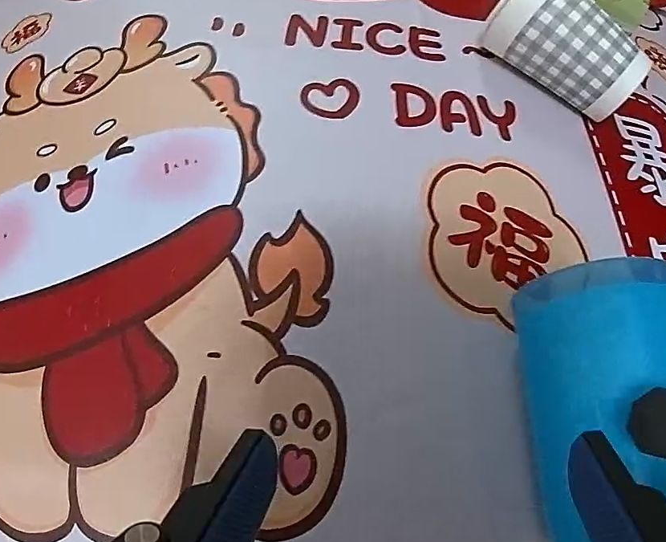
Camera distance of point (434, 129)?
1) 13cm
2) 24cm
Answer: 2)
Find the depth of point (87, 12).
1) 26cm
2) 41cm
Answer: 1)
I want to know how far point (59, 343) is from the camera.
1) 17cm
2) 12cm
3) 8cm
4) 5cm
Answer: 1)
